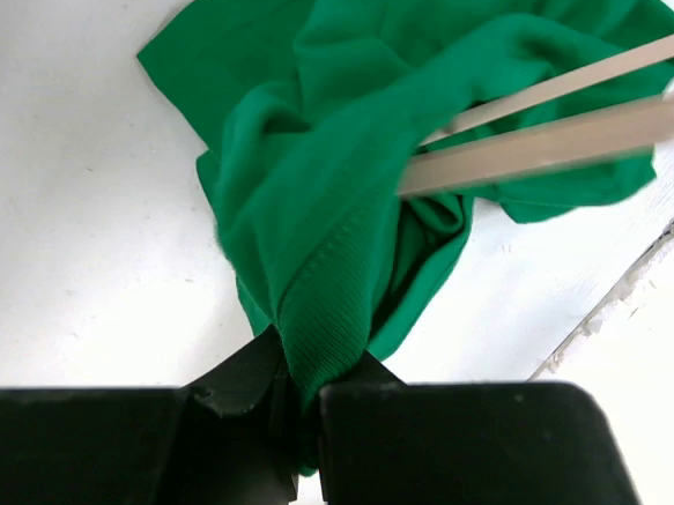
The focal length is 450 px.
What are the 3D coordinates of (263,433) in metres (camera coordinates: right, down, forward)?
(-0.010, 0.025, 0.062)

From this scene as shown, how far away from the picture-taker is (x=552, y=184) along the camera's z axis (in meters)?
0.214

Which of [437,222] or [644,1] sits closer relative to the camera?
[437,222]

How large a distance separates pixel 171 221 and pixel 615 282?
0.334 meters

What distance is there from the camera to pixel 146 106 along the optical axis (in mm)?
268

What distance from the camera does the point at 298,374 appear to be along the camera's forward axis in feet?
0.298

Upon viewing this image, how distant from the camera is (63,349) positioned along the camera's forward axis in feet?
1.043

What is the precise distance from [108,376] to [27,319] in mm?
68

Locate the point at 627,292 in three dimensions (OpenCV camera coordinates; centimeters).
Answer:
(22.7, 3.2, 35.5)

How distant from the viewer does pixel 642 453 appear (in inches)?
16.70

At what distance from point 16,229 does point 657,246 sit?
45.3 centimetres

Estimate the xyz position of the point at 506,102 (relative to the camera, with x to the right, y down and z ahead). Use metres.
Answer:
(0.066, -0.058, 0.176)

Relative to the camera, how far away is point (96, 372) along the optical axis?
328 mm

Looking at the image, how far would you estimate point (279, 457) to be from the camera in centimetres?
7.9

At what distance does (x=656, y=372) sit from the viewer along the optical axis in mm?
388

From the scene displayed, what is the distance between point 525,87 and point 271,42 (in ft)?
0.424

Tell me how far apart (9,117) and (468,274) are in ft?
1.031

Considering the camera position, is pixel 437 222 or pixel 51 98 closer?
pixel 437 222

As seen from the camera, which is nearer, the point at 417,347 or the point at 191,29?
the point at 191,29

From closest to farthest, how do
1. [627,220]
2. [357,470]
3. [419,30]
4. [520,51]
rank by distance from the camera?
1. [357,470]
2. [520,51]
3. [419,30]
4. [627,220]

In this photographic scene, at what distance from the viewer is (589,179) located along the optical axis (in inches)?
8.45

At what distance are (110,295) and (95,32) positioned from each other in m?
0.165

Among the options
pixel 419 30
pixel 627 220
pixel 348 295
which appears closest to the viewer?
pixel 348 295
